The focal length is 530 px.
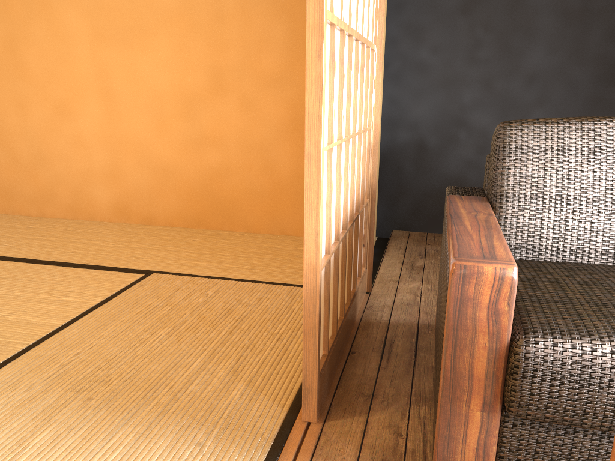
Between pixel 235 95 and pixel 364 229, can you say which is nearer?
pixel 364 229

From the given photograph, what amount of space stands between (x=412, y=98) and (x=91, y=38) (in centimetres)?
194

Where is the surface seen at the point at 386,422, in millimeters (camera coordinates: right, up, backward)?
(207, -477, -1396)

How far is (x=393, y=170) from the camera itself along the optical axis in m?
3.26

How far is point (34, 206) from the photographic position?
141 inches

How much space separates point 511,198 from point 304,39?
1.78 meters

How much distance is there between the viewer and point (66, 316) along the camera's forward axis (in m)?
2.03

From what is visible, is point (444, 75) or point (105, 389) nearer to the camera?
point (105, 389)

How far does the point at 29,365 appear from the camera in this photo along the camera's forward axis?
166cm

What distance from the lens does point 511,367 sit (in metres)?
1.01

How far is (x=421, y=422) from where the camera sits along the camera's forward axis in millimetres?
1401

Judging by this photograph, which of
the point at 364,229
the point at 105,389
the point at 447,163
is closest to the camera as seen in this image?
the point at 105,389

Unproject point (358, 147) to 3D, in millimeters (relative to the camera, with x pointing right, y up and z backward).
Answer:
(180, 328, -1863)

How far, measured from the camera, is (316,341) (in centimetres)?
133

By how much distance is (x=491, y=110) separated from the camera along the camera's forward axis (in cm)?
304

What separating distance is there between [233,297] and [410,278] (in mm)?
836

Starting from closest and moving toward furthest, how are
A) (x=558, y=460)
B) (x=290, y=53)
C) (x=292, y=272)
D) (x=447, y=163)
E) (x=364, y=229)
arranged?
(x=558, y=460)
(x=364, y=229)
(x=292, y=272)
(x=290, y=53)
(x=447, y=163)

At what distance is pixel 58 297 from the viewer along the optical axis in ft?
7.24

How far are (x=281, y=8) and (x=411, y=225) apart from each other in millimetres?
1473

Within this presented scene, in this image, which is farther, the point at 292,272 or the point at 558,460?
the point at 292,272

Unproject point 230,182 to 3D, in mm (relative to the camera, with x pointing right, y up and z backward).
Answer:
(-465, 355, -3205)

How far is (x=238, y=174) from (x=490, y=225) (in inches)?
83.0

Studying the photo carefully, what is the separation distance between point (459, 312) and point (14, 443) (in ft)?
3.61
